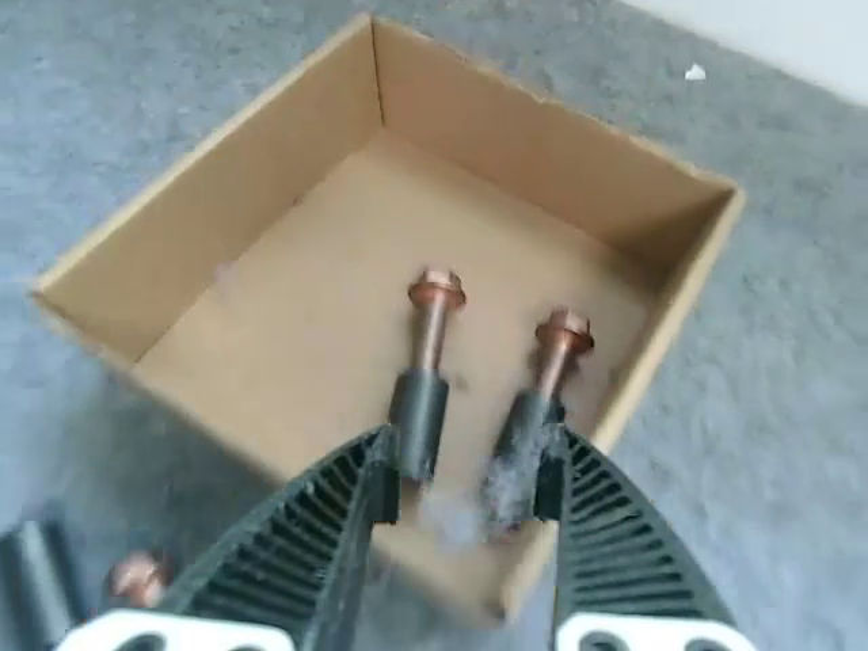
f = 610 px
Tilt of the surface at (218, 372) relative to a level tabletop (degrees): 1
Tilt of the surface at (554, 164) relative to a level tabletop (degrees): 87
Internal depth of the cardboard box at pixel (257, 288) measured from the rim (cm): 4.8
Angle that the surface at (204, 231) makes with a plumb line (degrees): 1
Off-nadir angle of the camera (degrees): 29
